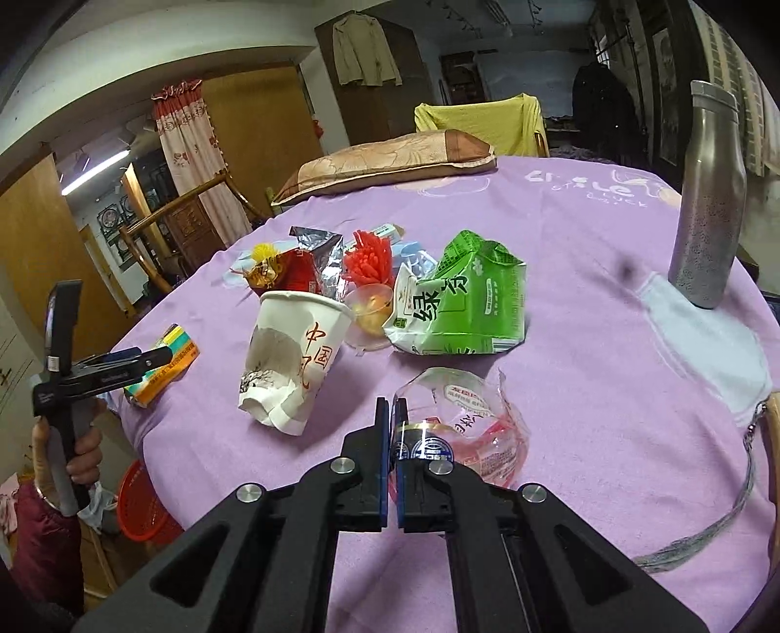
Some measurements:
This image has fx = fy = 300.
in the image, relative to the green carton at 463,302, is the crumpled paper cup left or right? Format: JSON
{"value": "left"}
Answer up or down. In the frame, which way is the green carton at 463,302 from the pillow at 385,161? Format: JSON
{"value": "down"}
I need to know whether the green carton at 463,302 is too wide for fingers that open to 5.4 cm. Is it? Format: JSON
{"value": true}
What depth direction, closer to the camera or farther from it, takes the red foil bag at 298,270 to the crumpled paper cup? Format: JSON
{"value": "closer"}
Destination is the red foil bag at 298,270. Moving the green carton at 463,302 there: closer to the camera or farther from the camera? Format: JSON
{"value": "farther"}
Toward which side of the frame must the green carton at 463,302 be moved to get to the red foil bag at 298,270? Say left or right. Format: JSON
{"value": "left"}
